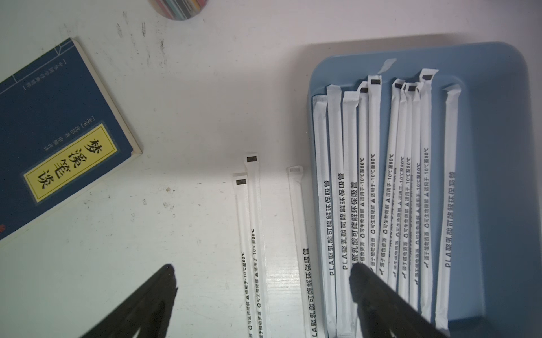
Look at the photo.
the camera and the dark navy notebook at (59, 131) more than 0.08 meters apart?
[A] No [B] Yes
B
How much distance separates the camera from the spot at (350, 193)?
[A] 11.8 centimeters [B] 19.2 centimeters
B
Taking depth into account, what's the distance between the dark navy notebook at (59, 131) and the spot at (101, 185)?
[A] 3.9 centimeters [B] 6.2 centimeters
B
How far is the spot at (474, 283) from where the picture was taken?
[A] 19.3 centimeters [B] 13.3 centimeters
A
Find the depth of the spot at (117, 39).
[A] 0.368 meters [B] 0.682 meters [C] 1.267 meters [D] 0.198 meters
D
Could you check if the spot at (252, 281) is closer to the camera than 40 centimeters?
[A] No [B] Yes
B
